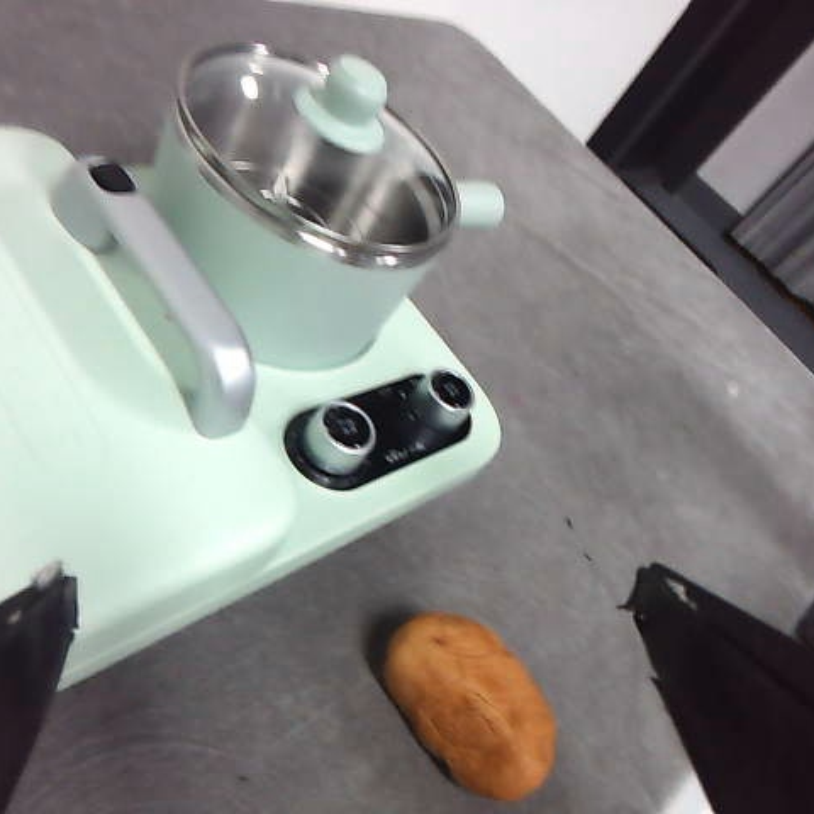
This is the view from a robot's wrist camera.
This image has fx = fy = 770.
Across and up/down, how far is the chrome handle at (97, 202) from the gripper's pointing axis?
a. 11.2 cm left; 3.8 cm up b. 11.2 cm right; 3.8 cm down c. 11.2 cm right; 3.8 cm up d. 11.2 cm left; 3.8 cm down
a
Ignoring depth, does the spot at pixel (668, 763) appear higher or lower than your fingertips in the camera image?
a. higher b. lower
b
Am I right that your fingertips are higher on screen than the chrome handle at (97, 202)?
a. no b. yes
a
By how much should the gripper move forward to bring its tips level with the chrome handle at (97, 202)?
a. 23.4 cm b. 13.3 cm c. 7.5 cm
a
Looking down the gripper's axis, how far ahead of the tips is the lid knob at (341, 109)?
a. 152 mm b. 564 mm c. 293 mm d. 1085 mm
c
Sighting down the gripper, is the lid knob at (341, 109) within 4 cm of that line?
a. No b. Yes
a
